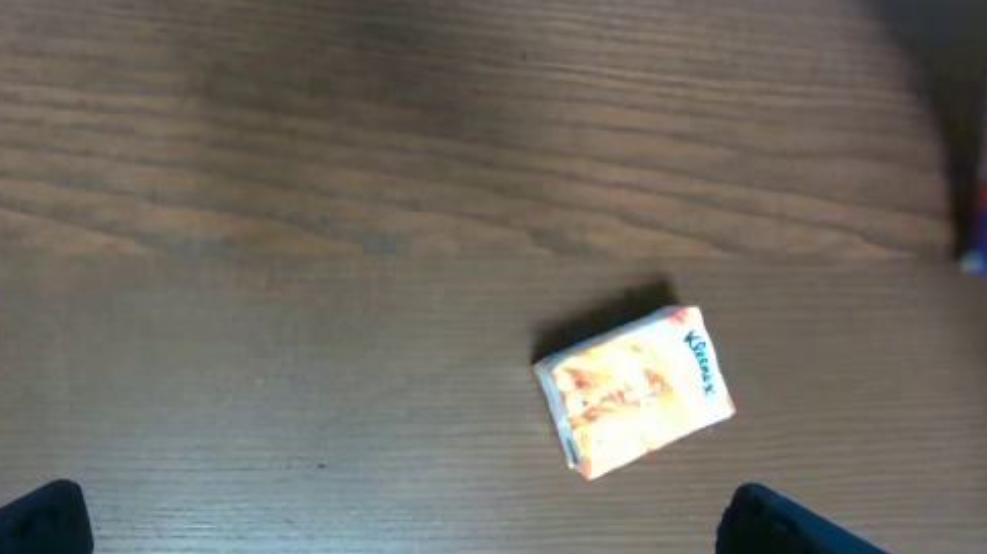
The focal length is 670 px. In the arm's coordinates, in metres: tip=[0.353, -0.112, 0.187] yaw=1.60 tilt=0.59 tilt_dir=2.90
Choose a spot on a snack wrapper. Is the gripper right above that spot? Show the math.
Snack wrapper: pixel (633, 385)
Where the gripper would land: (316, 414)
Offset right in the picture ~ 0.132 m
Offset up in the picture ~ 0.014 m
Picture right, in the arm's axes = (cos(yaw), sin(yaw)) = (cos(1.60), sin(1.60)) = (-0.029, 1.000)
Picture up, in the arm's axes = (-sin(yaw), cos(yaw)) = (-1.000, -0.029)
Move = offset right * picture right + offset up * picture up = 0.132 * (-0.029, 1.000) + 0.014 * (-1.000, -0.029) = (-0.018, 0.132) m
Target = tip + move = (0.353, -0.112) + (-0.018, 0.132) = (0.335, 0.020) m
Distance to move = sqrt((-0.018)**2 + 0.132**2) = 0.133 m
Lined up (within 0.02 m)? 0.133 >= 0.02, so no
